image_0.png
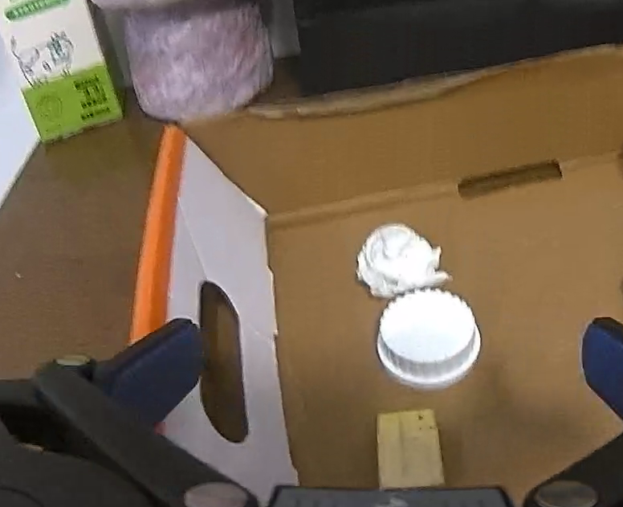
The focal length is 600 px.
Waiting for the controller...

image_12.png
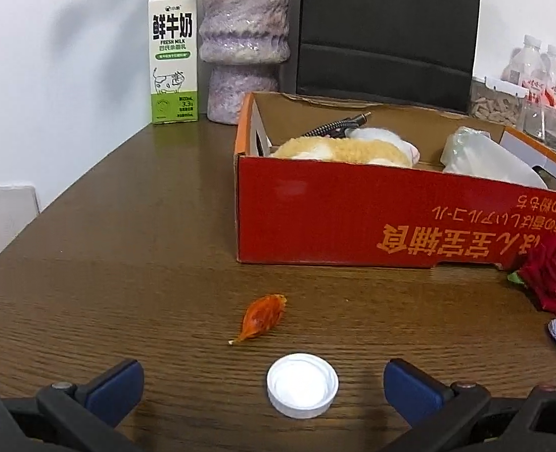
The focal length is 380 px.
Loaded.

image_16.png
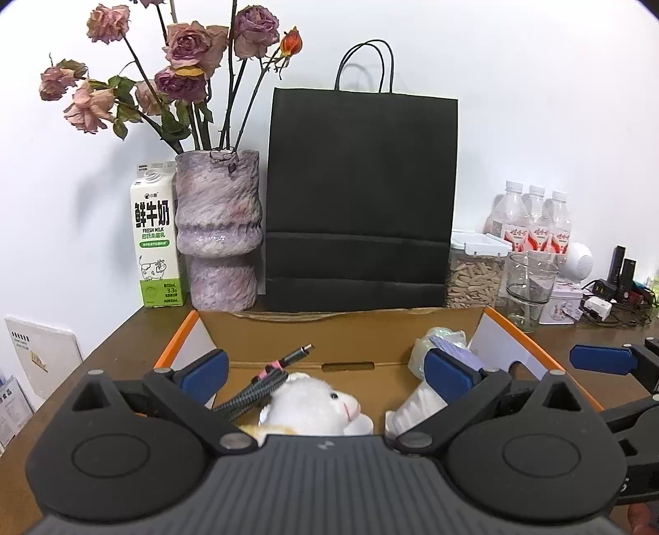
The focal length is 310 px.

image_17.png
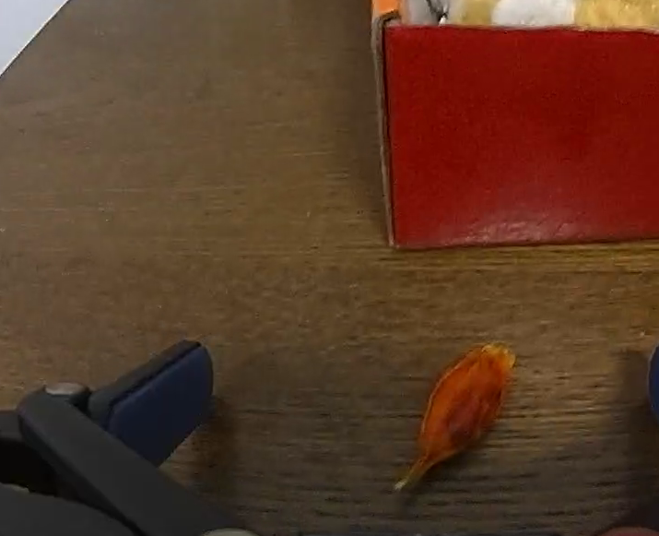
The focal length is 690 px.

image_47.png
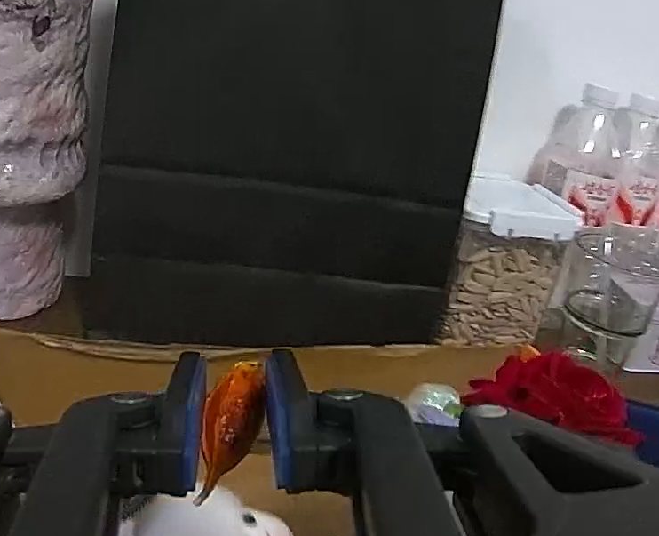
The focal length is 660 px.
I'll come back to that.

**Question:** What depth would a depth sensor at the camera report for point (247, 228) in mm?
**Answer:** About 450 millimetres

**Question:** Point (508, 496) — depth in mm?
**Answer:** About 79 millimetres

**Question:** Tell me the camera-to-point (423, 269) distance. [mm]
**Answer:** About 485 millimetres

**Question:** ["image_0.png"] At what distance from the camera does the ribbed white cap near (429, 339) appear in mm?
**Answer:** About 228 millimetres

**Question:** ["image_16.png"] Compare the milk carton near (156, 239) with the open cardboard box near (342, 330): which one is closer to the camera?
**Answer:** The open cardboard box

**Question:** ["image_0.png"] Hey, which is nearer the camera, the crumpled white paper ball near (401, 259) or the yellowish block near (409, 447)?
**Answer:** The yellowish block

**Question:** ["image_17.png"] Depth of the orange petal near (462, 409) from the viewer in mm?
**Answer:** About 146 millimetres

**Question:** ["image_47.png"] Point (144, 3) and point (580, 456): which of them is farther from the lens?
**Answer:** Point (144, 3)

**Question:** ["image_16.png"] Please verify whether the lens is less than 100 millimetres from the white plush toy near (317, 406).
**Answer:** No

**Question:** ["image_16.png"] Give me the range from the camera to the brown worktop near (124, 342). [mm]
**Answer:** About 351 millimetres

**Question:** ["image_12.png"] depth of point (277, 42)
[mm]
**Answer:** About 496 millimetres

